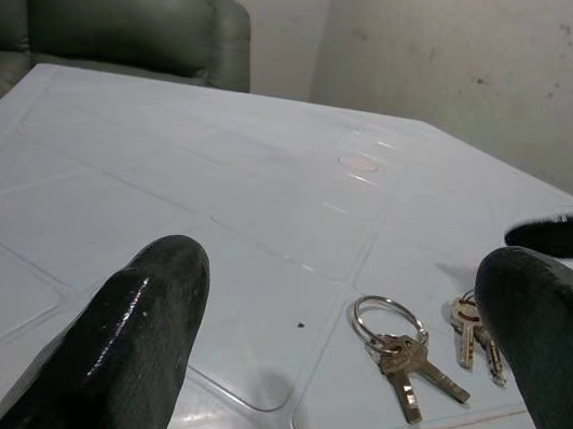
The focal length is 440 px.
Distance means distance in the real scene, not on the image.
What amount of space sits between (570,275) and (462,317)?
0.20 metres

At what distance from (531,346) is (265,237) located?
0.24 metres

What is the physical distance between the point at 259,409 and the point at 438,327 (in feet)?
0.41

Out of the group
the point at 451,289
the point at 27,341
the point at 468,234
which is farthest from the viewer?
the point at 468,234

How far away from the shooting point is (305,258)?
0.976 ft

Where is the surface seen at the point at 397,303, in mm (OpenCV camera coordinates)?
(69, 55, 266)

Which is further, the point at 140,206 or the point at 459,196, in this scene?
the point at 459,196

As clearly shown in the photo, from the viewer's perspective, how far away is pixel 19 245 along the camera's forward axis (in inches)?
9.79

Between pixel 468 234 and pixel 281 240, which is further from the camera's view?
pixel 468 234

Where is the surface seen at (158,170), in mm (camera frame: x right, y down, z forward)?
(-112, -38, 395)

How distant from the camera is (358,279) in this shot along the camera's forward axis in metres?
0.28

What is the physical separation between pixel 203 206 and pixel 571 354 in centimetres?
29.7

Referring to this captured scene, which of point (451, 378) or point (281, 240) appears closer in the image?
point (451, 378)

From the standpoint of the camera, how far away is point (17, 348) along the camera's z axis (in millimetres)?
181

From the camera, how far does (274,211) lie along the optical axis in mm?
360

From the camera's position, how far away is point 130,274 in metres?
0.08

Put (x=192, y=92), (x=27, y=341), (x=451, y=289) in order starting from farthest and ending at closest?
(x=192, y=92)
(x=451, y=289)
(x=27, y=341)

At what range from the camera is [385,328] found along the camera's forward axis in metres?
0.24

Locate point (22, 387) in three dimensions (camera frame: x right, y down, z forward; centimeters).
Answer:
(-3.4, 2.3, 5.9)

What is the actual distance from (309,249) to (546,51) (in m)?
0.94

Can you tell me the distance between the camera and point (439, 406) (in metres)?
0.19

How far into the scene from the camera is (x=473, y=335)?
24.5 centimetres

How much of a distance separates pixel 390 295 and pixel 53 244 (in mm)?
201
